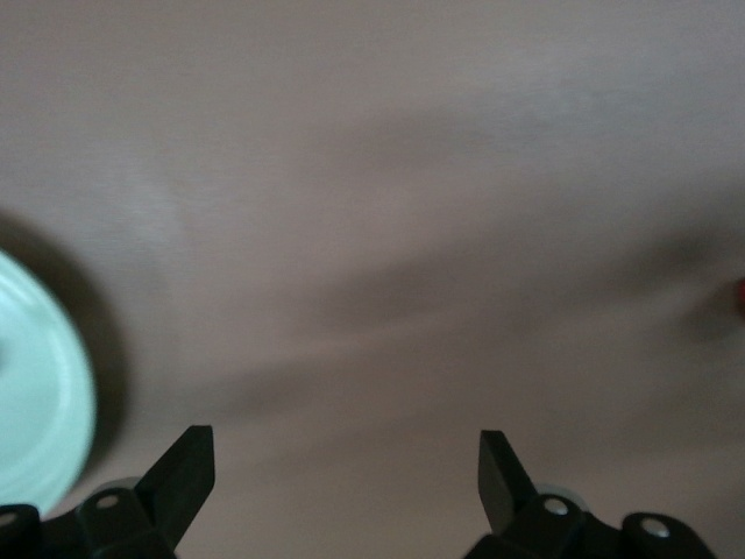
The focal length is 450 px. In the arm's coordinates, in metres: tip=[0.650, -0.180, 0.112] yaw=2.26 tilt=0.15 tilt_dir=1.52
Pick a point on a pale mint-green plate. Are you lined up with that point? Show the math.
Pale mint-green plate: at (48, 395)
Going straight down, the gripper lands at: (338, 350)
Error right in the picture ≈ -0.163 m
Error up in the picture ≈ -0.014 m
Picture right, in the arm's axes = (cos(yaw), sin(yaw)) = (cos(2.26), sin(2.26)) = (-0.636, 0.772)
Picture up, in the arm's axes = (-sin(yaw), cos(yaw)) = (-0.772, -0.636)
Move = error right × picture right + error up × picture up = -0.163 × (-0.636, 0.772) + (-0.014) × (-0.772, -0.636) = (0.114, -0.117) m
Target = tip + move = (0.650, -0.180) + (0.114, -0.117) = (0.764, -0.297) m
Length of the move = √(0.114² + (-0.117)²) = 0.163 m
Lined up (within 0.02 m)? 0.163 ≥ 0.02, so no
